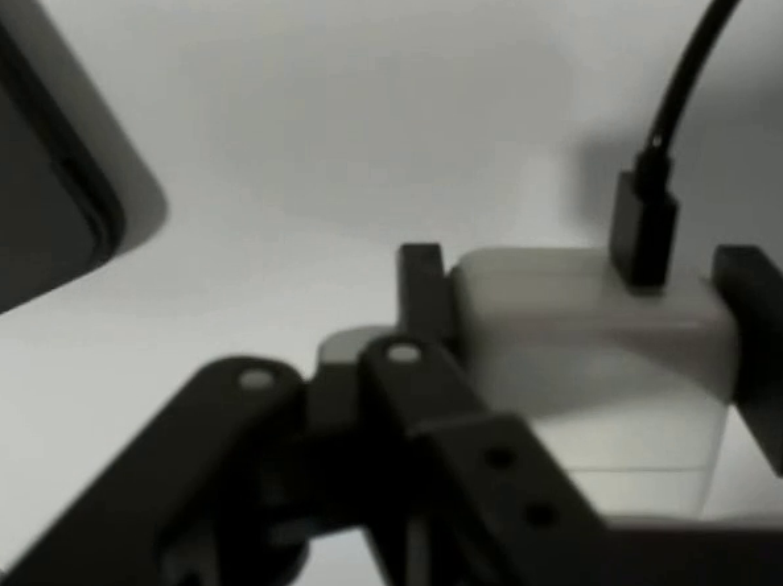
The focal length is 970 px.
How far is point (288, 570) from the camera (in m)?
0.119
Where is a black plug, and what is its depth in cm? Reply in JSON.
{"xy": [648, 209], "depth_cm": 15.1}
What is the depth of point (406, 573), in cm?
11.1
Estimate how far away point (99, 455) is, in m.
0.266
